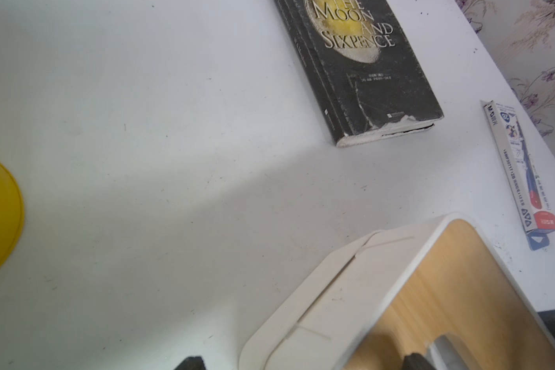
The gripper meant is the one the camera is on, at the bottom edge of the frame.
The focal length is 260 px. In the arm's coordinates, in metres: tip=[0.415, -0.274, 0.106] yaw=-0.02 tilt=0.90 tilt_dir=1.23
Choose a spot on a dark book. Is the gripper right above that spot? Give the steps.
Dark book: pixel (368, 80)
Going straight down, the gripper lands at: (304, 367)
Gap right in the picture ≈ 0.103 m
Gap up in the picture ≈ 0.240 m
Picture right, in the arm's axes = (cos(yaw), sin(yaw)) = (cos(-0.02), sin(-0.02)) = (1.000, -0.020)
Picture up, in the arm's axes = (-sin(yaw), cos(yaw)) = (0.020, 1.000)
Move = gap right × picture right + gap up × picture up = 0.103 × (1.000, -0.020) + 0.240 × (0.020, 1.000) = (0.108, 0.238) m
Goal = tip + move = (0.415, -0.274) + (0.108, 0.238) = (0.523, -0.036) m
Length of the move = √(0.108² + 0.238²) = 0.261 m
Lined up (within 0.02 m)? 0.261 ≥ 0.02, so no
